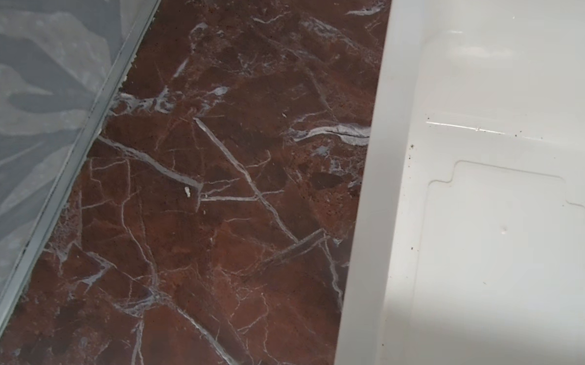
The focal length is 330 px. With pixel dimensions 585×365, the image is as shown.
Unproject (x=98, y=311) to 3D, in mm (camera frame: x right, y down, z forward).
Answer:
(-161, 104, 308)

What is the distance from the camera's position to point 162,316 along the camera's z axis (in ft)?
0.970

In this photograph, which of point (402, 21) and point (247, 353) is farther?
point (247, 353)

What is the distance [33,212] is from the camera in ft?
1.275

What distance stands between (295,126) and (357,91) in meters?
0.064

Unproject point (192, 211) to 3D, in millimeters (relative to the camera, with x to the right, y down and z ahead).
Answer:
(-84, 25, 309)

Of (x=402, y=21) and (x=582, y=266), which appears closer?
(x=402, y=21)

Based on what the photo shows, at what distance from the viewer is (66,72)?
0.374m

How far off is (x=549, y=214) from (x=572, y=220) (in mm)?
19

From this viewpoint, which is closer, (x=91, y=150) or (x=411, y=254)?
(x=411, y=254)

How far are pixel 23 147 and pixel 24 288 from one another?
0.122 metres

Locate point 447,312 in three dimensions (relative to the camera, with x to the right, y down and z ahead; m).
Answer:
(0.126, 0.099, 0.243)

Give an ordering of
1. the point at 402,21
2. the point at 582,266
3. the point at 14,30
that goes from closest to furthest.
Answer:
the point at 402,21
the point at 582,266
the point at 14,30

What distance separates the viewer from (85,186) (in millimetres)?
333

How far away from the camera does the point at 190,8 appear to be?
0.349 meters

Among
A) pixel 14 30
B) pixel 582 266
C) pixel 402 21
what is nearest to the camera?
pixel 402 21

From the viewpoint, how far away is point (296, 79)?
31.4cm

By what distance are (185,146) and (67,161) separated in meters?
0.160

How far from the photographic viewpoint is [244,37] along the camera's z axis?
333 millimetres

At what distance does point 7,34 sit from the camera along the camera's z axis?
0.323 meters

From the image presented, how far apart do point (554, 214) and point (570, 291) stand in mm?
60

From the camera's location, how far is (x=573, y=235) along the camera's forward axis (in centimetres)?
23.2

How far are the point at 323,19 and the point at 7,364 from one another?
1.284 ft
